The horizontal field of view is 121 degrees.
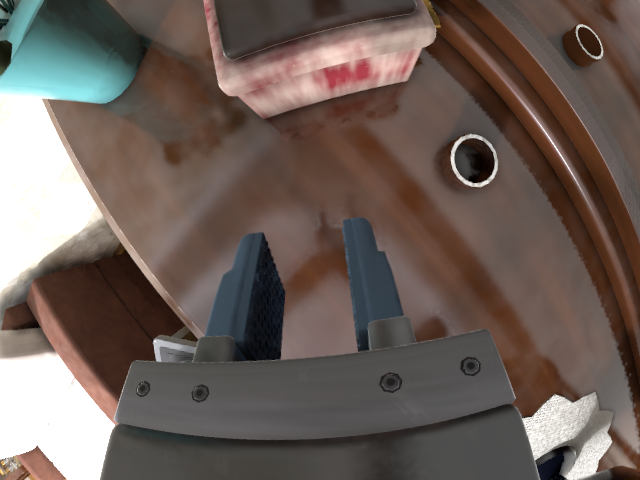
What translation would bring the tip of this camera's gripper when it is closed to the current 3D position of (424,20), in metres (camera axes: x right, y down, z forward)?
(0.068, -0.143, 0.012)

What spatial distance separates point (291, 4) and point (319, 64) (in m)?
0.042

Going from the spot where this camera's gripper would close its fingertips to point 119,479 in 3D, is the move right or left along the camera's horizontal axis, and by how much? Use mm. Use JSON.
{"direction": "left", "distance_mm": 41}

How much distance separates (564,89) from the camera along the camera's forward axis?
0.561 feet

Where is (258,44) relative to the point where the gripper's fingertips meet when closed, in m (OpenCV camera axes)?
(-0.031, -0.121, 0.016)

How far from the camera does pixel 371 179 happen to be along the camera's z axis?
25.7cm

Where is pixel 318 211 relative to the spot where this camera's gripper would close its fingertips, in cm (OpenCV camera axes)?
(0.3, -3.4, 13.4)

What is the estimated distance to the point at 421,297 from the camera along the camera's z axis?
0.265 metres

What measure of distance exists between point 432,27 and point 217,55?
135 millimetres

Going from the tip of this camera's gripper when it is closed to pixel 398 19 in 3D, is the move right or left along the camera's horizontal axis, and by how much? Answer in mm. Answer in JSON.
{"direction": "right", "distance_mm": 51}

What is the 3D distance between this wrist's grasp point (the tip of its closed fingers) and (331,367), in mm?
72

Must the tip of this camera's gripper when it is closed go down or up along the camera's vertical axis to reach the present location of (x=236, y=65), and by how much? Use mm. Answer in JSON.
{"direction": "up", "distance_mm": 115}

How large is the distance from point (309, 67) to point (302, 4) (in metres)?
0.041

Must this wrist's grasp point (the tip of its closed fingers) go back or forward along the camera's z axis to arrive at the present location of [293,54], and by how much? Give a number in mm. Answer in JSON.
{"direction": "forward", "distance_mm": 24}

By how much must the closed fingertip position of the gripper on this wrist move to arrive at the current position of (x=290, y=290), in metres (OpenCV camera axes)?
(-0.023, 0.038, 0.146)

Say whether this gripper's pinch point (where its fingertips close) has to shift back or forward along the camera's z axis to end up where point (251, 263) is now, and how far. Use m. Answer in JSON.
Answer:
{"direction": "back", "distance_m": 0.025}

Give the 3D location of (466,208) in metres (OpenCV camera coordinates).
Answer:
(0.132, -0.028, 0.251)

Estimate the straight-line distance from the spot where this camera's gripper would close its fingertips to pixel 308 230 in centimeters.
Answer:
13.8

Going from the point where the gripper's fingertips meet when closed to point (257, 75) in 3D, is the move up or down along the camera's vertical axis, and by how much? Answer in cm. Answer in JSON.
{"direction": "up", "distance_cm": 10.7}

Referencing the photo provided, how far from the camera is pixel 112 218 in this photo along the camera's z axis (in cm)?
29.0
